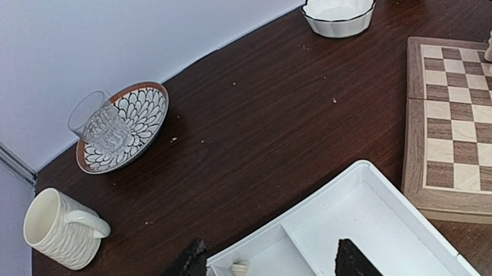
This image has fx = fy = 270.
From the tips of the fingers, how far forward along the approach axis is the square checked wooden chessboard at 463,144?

15.2 centimeters along the approach axis.

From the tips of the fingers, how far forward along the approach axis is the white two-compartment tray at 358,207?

13.9 centimeters along the approach axis.

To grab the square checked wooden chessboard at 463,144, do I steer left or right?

right

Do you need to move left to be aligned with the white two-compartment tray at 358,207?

no

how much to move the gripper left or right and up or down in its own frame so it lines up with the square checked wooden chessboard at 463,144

The gripper should go 21.2 centimeters right and 4.9 centimeters down.

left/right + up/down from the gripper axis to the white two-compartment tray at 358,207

In the gripper frame, pointing the fingers straight at the white two-compartment tray at 358,207 calls for a shift of 9.1 centimeters right and 11.4 centimeters down.

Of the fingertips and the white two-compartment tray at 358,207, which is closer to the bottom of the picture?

The fingertips are nearer the bottom of the picture than the white two-compartment tray at 358,207.

